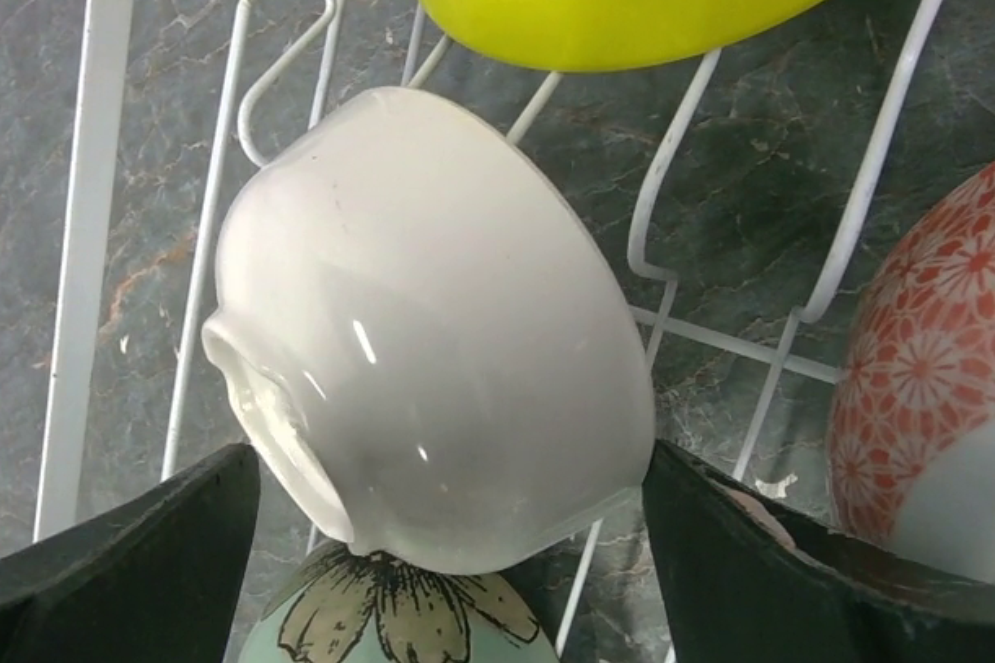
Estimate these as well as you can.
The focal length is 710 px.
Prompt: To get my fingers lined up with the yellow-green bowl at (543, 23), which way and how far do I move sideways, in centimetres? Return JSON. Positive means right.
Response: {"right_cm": 1.8}

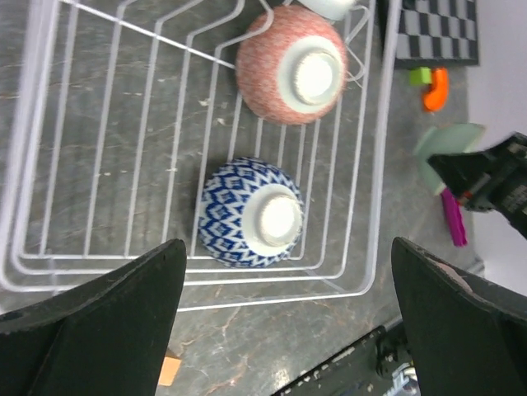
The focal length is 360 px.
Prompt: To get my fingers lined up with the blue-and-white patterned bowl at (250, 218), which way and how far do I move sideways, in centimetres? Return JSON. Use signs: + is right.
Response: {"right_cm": -3.4}

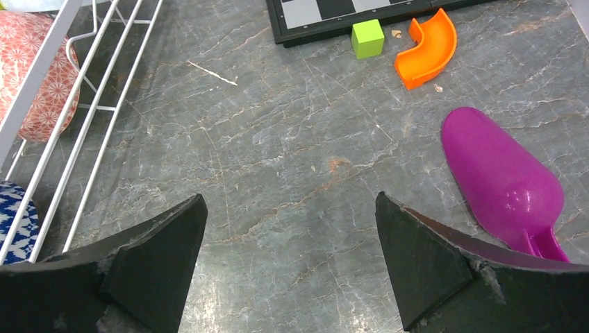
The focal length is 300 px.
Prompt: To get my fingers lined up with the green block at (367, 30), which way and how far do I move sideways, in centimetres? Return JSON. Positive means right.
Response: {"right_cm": 7.3}

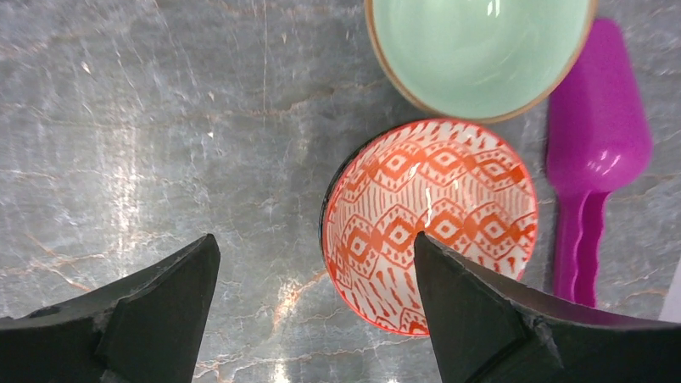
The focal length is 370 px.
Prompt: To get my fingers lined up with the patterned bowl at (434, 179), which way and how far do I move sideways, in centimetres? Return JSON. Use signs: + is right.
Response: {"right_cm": 6.5}

